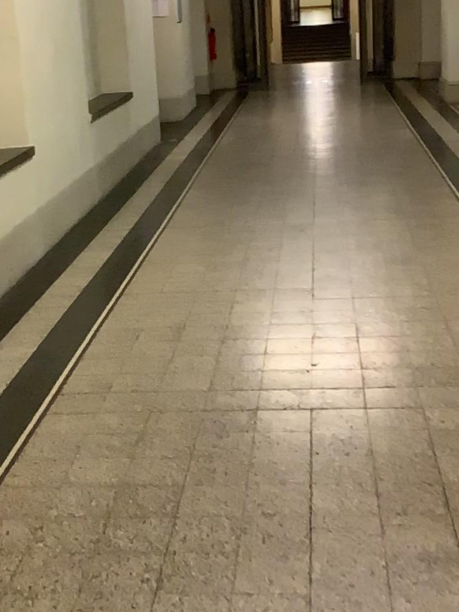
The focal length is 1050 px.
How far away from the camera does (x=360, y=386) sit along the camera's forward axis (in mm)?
4097

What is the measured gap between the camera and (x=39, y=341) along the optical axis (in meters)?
4.81

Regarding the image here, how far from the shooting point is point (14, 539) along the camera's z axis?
3095mm

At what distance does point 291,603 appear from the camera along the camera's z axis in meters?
2.73

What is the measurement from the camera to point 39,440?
376 cm

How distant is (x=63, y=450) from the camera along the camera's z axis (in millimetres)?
3670

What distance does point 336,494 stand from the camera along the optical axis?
3267mm
